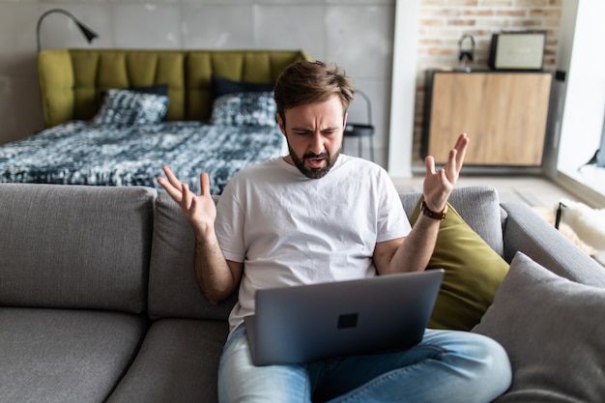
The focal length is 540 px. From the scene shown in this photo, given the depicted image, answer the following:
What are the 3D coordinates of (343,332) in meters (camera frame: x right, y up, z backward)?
(0.09, -0.28, -1.15)

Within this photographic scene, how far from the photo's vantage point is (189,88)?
449cm

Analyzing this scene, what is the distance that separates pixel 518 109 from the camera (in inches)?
169

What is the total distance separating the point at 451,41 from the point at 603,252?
262 cm

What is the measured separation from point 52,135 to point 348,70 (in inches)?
92.6

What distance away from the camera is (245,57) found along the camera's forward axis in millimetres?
4438

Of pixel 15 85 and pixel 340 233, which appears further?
pixel 15 85

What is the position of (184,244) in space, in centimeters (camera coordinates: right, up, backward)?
(-36, -13, -164)

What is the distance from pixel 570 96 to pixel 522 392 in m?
3.70

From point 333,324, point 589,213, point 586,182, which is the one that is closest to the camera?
point 333,324

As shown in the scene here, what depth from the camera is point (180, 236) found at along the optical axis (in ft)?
5.39

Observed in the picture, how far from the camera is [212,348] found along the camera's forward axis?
4.94 feet

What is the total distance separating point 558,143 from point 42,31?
14.3 ft

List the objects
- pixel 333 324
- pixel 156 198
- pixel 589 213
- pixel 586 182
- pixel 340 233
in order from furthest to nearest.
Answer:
pixel 586 182 > pixel 589 213 > pixel 156 198 > pixel 340 233 > pixel 333 324

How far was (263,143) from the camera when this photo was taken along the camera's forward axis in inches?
135

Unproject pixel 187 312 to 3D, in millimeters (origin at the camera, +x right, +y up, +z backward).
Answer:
(-346, -336, -1637)

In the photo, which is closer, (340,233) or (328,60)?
(340,233)

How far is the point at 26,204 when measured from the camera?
1.70 meters

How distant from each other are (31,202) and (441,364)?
4.31ft

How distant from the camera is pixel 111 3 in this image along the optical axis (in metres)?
4.47

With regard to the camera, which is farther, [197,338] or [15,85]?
[15,85]

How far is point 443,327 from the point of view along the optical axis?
4.61 feet

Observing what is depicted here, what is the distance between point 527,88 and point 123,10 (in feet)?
10.9
